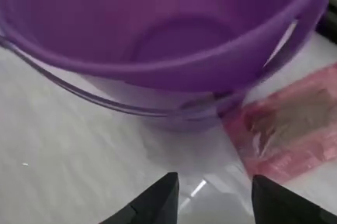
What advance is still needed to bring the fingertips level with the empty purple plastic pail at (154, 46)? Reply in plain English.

Only counting the approach direction, the empty purple plastic pail at (154, 46) is forward of the fingertip plane by 131 mm.

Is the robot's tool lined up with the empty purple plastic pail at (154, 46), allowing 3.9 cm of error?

no

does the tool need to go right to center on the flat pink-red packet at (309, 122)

yes

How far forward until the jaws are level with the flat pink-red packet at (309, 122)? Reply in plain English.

Counting only the direction the gripper points, the flat pink-red packet at (309, 122) is ahead of the jaw tips by 81 mm.

